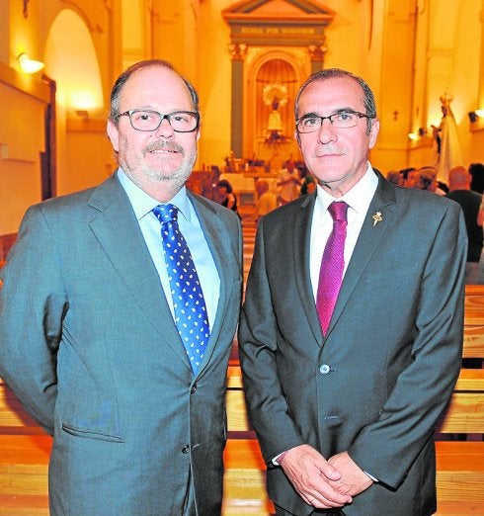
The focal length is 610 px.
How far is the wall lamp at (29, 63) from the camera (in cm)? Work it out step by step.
Endpoints: (17, 57), (42, 70)
Physical span ≈ 30.8 cm
Span in the image = √((42 - 17)² + (70 - 57)²) = 28 px
Depth = focal length · physical span / span in the image = 610 · 30.8 / 28 = 671.0 cm
